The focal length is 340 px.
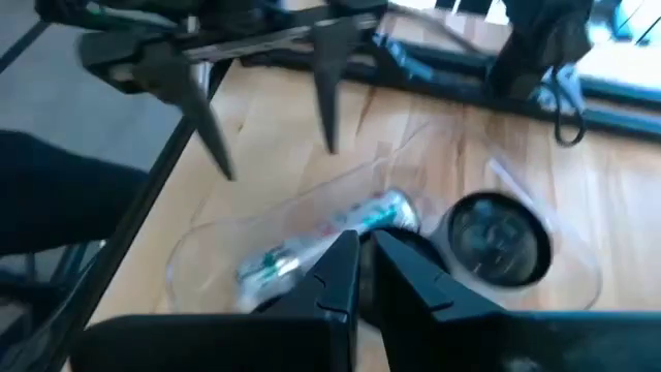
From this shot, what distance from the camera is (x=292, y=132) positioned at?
396 millimetres

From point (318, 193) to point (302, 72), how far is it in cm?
18.1

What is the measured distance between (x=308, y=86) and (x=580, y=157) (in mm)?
342

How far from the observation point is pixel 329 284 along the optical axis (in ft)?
0.227

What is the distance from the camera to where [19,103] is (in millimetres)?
1450

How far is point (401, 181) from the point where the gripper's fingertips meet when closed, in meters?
0.269

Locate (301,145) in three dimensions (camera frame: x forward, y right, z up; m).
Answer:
(0.387, -0.041, 0.047)

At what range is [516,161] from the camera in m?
0.389

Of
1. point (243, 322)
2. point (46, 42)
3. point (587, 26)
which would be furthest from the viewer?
point (46, 42)

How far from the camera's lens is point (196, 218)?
33.9 centimetres

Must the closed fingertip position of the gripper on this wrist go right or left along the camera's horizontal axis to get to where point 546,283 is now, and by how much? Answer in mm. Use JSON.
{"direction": "right", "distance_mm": 192}

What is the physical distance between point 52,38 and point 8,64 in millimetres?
224

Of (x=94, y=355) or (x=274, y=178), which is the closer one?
(x=94, y=355)

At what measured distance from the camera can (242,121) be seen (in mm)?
401

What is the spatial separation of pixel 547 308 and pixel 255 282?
0.878 feet

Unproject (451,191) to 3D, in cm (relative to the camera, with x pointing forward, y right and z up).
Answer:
(36.6, 12.6, -0.7)

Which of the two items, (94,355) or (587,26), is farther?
(587,26)

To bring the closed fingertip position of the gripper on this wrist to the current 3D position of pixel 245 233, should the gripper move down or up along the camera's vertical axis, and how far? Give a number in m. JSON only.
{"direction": "down", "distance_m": 0.029}

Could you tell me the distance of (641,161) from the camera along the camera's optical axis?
0.395 meters

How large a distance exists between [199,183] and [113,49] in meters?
0.191

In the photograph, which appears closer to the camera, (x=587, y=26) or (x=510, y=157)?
(x=587, y=26)

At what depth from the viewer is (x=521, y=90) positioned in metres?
0.392

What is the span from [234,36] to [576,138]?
15.62 inches

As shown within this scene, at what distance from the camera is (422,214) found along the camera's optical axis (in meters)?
0.351

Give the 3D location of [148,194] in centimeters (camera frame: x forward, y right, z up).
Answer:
(35.0, -19.8, -1.0)

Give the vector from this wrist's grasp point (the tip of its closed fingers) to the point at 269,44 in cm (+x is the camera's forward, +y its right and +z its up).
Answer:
(9.8, -5.2, 10.5)

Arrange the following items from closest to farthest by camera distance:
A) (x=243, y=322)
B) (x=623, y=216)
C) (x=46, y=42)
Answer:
1. (x=243, y=322)
2. (x=623, y=216)
3. (x=46, y=42)
